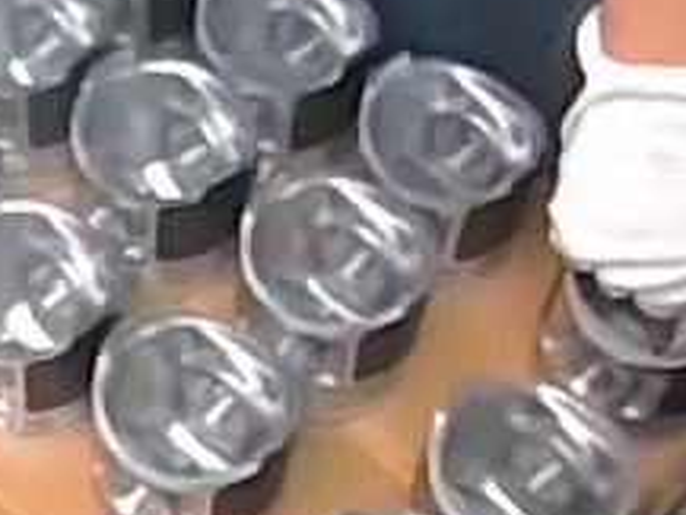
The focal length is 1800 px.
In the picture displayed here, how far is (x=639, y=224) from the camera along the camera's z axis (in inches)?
28.35

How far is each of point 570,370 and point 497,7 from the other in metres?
0.292

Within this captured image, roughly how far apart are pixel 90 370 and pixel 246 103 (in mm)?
178

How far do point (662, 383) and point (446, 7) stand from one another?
329 millimetres

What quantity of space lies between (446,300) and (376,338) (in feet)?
0.280

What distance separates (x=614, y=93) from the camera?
714mm

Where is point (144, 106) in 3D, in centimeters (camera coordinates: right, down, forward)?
(-9.2, -7.0, 83.9)

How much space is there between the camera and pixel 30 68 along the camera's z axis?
0.867 metres

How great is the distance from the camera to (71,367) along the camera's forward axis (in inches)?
28.67

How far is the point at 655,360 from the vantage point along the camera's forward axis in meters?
0.778

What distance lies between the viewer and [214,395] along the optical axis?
2.488 ft

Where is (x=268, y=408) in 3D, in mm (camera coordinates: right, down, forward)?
(-30, 61, 729)

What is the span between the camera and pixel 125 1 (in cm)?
86.0

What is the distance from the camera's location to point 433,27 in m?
1.040

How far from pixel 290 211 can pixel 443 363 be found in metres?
0.110

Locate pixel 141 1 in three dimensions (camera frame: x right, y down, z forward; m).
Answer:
(-0.096, -0.121, 0.863)

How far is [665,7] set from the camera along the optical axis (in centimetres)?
69.5
